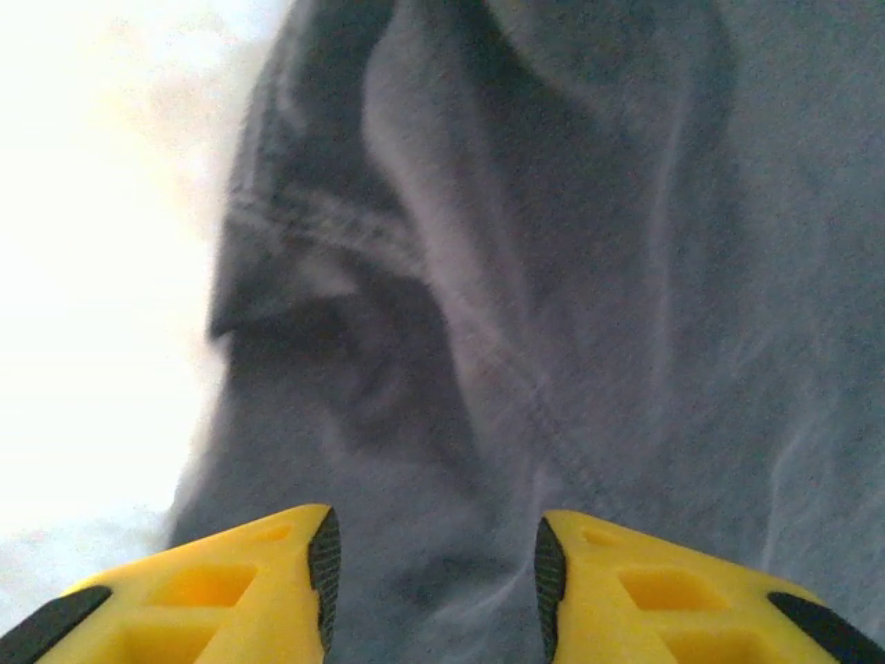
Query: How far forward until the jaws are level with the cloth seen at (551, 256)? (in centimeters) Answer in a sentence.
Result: Depth-wise, along the approach, the cloth seen at (551, 256) lies in front of the fingers by 8.5cm.
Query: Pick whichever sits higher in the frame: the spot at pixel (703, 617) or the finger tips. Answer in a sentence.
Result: In the frame, the finger tips appear higher than the spot at pixel (703, 617).
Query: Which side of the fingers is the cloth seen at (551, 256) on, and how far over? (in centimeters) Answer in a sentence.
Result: The lateral move that lines the hand up with the cloth seen at (551, 256) is 3.3cm right.
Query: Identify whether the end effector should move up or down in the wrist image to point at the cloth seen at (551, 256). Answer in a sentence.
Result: In the camera picture, the vertical way to aim at the cloth seen at (551, 256) is up.
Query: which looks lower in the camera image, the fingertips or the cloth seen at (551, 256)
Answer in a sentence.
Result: In the camera image, the fingertips appear lower than the cloth seen at (551, 256).
